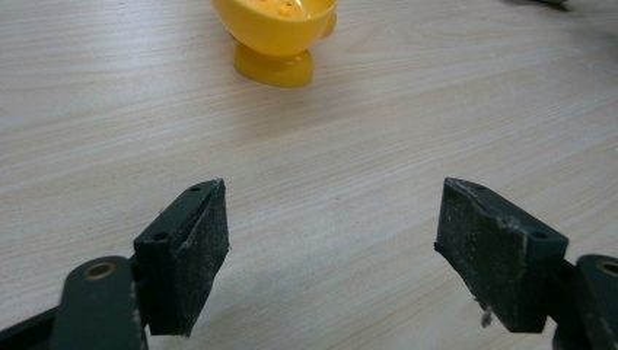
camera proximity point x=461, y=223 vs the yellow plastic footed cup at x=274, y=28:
point x=461, y=223
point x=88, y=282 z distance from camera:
6 cm
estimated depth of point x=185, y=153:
15 cm
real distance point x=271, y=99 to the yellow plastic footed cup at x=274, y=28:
5 cm
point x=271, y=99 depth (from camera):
19 cm
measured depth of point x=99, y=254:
12 cm
